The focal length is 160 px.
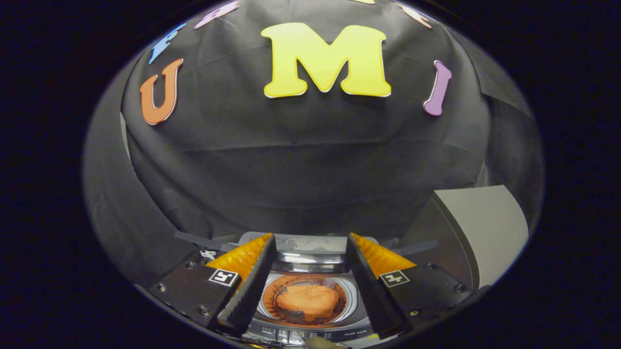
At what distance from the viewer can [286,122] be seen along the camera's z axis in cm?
43.6

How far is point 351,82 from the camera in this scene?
355 mm

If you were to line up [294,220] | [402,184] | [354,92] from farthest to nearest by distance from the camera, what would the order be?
[294,220] > [402,184] > [354,92]

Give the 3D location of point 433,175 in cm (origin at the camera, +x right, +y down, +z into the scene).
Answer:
(56.6, -0.1, 59.0)

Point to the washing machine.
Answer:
[310, 334]

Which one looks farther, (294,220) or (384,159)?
(294,220)

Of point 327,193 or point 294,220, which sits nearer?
point 327,193

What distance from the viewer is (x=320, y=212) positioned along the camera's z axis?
2.251ft

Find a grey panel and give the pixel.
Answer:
[485,228]

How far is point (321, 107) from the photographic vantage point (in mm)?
411

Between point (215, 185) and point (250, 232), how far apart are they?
0.37 meters

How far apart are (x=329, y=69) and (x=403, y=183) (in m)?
0.58

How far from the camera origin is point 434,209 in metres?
0.21

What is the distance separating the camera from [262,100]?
0.38 m

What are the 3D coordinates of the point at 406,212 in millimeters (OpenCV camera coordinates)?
(501, 228, 729)

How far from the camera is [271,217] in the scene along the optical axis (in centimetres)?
69.9

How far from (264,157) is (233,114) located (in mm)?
199

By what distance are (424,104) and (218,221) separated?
1.17m

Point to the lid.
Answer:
(310, 247)

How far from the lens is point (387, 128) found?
45.6 centimetres
